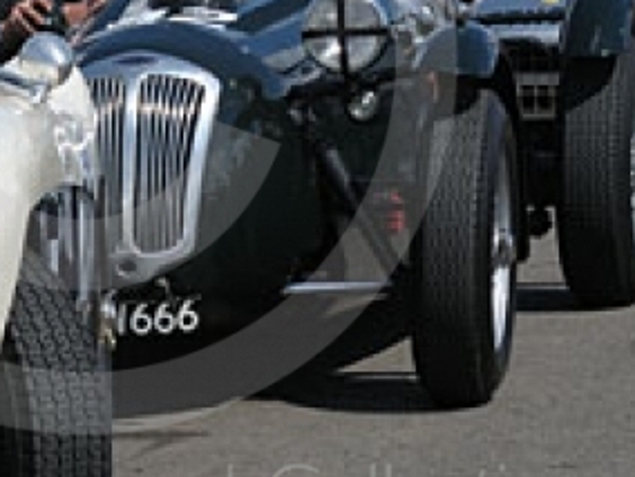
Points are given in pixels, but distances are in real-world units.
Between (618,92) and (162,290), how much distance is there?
7.36 feet

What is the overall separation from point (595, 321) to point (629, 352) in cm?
54

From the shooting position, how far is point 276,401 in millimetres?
8366

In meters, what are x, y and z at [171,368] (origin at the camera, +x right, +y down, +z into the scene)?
(-0.37, 0.33, 8.16)

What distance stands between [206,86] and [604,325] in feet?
6.82

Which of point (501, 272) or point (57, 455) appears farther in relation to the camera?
point (501, 272)

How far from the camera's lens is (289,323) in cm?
841

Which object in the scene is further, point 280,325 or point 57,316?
point 280,325

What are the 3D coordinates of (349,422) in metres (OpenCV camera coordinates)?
(0.08, 0.45, 8.07)

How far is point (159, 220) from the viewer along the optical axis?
25.3 ft

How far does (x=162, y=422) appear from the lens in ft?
26.5

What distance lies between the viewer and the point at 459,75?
8.39 metres

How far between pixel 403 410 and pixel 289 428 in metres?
0.35

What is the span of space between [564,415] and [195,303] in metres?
1.01

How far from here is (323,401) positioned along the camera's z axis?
8351 mm

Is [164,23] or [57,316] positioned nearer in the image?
[57,316]

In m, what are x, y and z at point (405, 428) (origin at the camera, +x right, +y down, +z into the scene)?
(0.21, 0.46, 7.95)

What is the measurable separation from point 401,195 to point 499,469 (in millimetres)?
943

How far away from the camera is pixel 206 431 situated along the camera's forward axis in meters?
7.97

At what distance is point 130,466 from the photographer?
24.7 feet

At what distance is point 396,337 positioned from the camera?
355 inches
